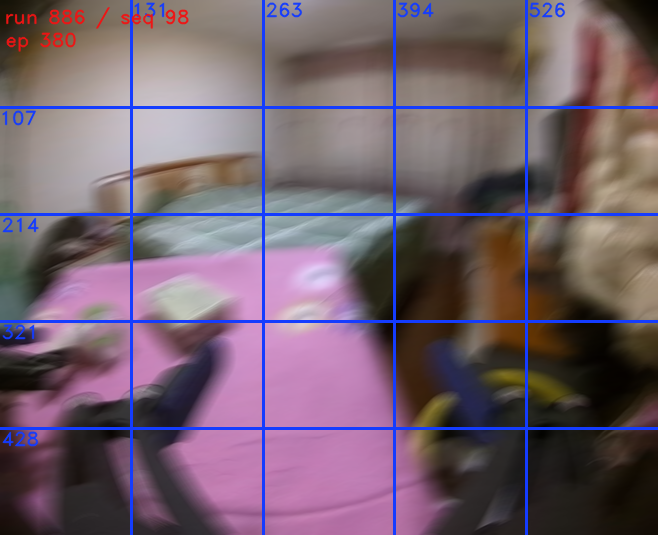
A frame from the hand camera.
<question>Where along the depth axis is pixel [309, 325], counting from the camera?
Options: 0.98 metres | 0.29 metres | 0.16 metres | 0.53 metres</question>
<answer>0.29 metres</answer>
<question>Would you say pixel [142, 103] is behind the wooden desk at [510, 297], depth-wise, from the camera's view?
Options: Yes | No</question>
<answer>Yes</answer>
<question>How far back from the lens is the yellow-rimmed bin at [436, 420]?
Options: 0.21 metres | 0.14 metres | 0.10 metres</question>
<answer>0.21 metres</answer>
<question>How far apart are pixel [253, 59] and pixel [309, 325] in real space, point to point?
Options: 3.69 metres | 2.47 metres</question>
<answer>3.69 metres</answer>
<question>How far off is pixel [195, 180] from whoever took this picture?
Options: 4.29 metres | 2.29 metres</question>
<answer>2.29 metres</answer>
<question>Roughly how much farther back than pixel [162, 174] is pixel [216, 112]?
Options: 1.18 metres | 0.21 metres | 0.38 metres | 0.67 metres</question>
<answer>0.38 metres</answer>
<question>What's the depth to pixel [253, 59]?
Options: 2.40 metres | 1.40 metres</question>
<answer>2.40 metres</answer>
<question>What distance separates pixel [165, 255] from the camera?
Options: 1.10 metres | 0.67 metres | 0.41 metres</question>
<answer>1.10 metres</answer>
